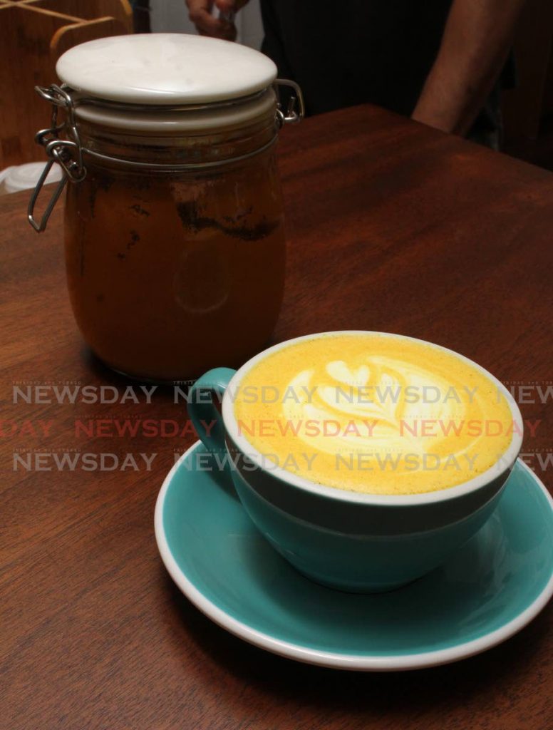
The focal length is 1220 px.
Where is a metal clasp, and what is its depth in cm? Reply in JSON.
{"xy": [58, 151], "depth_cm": 53.6}
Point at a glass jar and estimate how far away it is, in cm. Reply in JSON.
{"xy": [173, 229], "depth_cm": 53.1}
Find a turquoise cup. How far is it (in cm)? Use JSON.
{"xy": [340, 514], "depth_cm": 42.1}
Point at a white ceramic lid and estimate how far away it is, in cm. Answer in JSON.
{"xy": [164, 70], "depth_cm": 51.1}
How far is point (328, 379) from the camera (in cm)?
47.2
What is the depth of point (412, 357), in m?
0.49
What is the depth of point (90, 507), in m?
0.51
